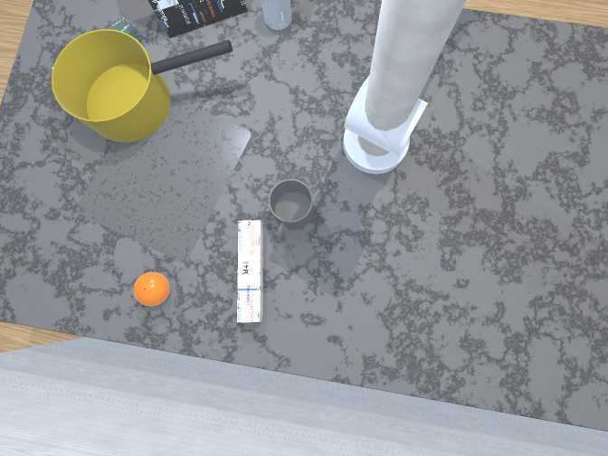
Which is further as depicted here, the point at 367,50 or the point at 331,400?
the point at 331,400

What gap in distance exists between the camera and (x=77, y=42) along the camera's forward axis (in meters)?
0.82

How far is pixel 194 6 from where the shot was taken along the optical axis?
0.87 metres

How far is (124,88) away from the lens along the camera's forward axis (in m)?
0.91

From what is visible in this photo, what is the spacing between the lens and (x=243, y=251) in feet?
2.63

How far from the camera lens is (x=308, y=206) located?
0.85 metres

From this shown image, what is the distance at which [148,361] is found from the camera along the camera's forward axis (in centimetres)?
123.3

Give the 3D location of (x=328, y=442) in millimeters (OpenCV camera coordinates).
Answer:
(51, 436, 801)

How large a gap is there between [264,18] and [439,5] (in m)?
0.66

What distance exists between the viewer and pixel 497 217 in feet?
2.73

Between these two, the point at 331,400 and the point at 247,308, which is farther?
the point at 331,400

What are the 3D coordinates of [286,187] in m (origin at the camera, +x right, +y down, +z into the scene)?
(-0.036, -0.082, 0.815)

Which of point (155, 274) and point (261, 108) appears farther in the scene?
point (261, 108)

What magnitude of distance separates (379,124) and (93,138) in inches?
25.29

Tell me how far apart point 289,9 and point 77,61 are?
0.47m

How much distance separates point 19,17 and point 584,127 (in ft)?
7.76

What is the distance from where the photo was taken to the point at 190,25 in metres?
0.92
